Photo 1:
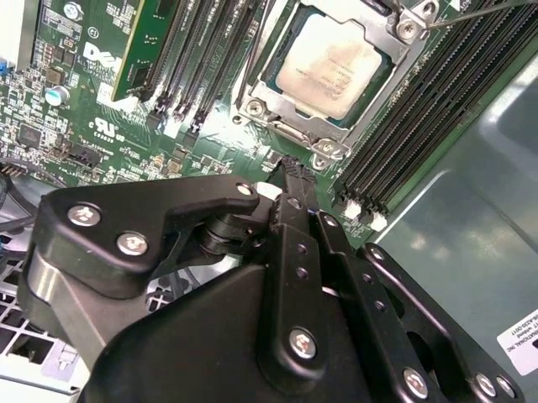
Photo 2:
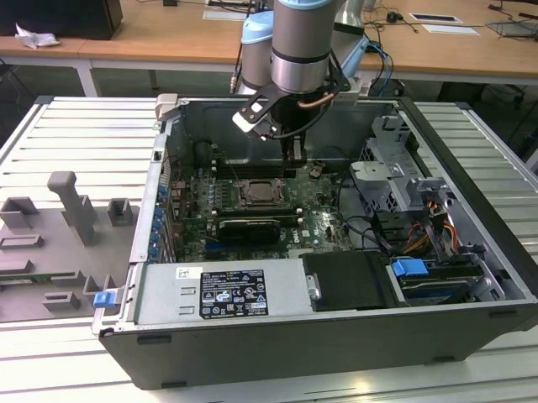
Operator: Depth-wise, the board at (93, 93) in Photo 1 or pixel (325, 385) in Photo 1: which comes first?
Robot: Pixel (325, 385) in Photo 1.
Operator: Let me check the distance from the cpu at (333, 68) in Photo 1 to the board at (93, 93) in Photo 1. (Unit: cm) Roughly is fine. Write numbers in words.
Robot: Thirteen centimetres.
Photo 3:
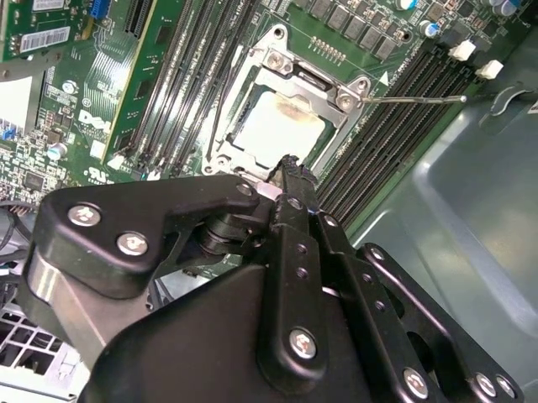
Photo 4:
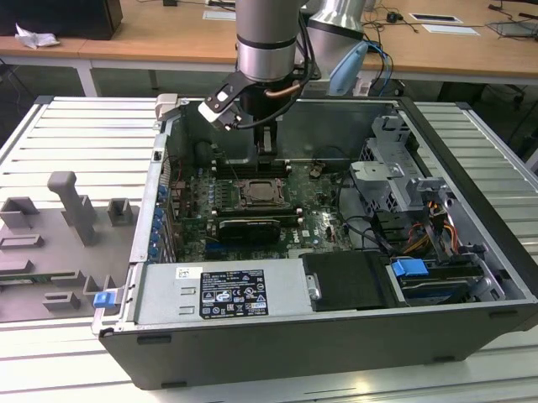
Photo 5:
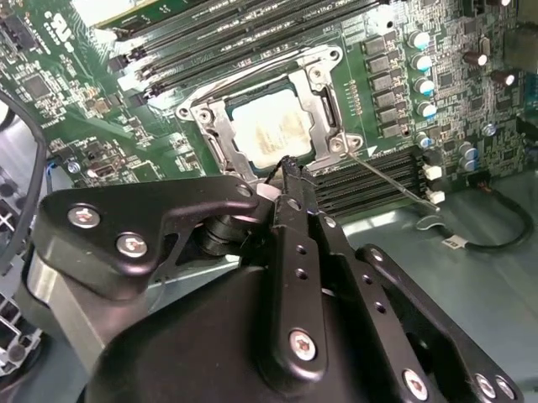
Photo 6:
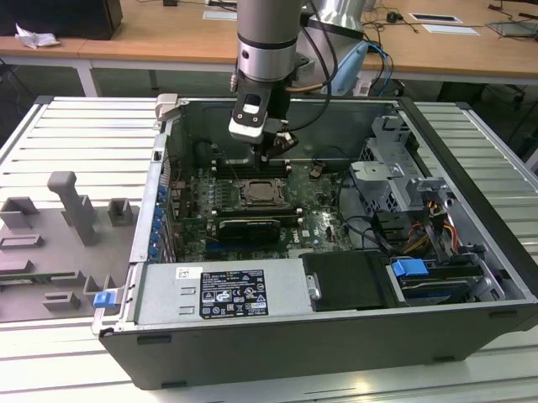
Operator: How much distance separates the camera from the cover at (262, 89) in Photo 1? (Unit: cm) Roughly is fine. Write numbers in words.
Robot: Seventeen centimetres.
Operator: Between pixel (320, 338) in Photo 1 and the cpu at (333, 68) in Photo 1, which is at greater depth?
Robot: The cpu at (333, 68) in Photo 1.
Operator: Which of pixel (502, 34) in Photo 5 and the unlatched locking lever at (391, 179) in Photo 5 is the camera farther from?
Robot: The unlatched locking lever at (391, 179) in Photo 5.
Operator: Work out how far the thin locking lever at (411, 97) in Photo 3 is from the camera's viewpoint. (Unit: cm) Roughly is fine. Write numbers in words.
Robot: Nineteen centimetres.
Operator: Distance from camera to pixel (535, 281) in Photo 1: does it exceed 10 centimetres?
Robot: Yes.
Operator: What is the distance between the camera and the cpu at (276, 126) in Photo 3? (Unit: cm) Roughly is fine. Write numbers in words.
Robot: Twenty centimetres.
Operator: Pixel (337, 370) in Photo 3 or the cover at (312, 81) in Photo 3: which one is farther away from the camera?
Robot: The cover at (312, 81) in Photo 3.
